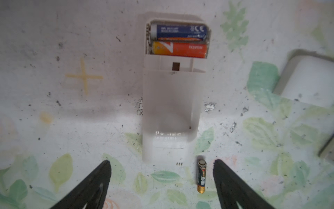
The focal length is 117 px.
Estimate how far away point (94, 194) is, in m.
0.070
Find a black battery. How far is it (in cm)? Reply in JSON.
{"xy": [201, 174], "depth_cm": 13.8}
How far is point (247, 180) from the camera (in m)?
0.154
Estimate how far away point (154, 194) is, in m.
0.161
